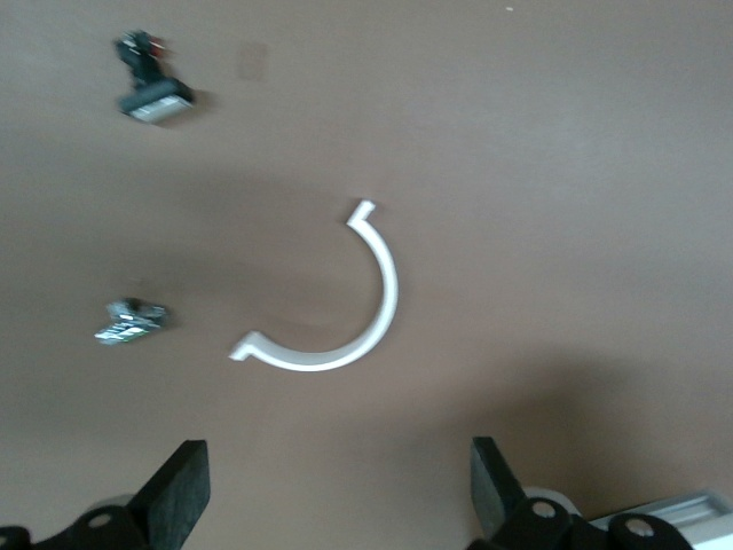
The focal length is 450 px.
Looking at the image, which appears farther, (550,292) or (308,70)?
(550,292)

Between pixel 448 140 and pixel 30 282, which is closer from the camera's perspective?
pixel 448 140

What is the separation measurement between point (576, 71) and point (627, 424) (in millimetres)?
358

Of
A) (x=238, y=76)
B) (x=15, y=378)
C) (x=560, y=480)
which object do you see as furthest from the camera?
(x=560, y=480)

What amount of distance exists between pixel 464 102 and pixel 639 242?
0.691ft

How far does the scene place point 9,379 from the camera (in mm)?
439

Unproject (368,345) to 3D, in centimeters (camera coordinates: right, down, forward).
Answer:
(-0.2, 6.2, 42.0)

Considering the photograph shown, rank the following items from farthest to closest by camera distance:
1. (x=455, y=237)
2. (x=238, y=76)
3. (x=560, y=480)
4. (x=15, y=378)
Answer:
(x=560, y=480)
(x=15, y=378)
(x=455, y=237)
(x=238, y=76)

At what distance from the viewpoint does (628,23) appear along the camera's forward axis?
14.17 inches

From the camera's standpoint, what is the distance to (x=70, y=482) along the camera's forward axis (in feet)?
1.561

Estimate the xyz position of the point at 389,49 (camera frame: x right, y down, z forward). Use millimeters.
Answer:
(16, -189, 362)

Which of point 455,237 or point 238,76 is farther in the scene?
point 455,237

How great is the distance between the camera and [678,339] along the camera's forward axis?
0.442 meters

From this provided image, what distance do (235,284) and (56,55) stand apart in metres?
0.234

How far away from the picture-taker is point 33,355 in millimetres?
433

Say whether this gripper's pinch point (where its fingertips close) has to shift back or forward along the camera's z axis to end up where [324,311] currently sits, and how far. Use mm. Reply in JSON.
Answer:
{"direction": "forward", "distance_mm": 262}

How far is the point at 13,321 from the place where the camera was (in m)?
0.422

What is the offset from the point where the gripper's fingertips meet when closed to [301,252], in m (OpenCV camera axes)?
(-0.052, -0.087, 0.245)

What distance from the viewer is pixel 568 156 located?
0.389 meters

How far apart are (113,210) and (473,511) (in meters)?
0.486

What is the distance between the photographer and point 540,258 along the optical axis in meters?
0.415

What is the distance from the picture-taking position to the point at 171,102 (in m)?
0.351

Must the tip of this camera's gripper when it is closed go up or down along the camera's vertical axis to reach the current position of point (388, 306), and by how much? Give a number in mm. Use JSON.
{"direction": "up", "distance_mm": 38}

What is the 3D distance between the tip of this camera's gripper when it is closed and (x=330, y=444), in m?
0.326

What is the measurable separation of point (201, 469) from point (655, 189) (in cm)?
42.9

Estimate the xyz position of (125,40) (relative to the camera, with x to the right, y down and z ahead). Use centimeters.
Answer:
(-19.1, -18.7, 34.4)

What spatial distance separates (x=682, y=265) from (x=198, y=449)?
45.4 cm
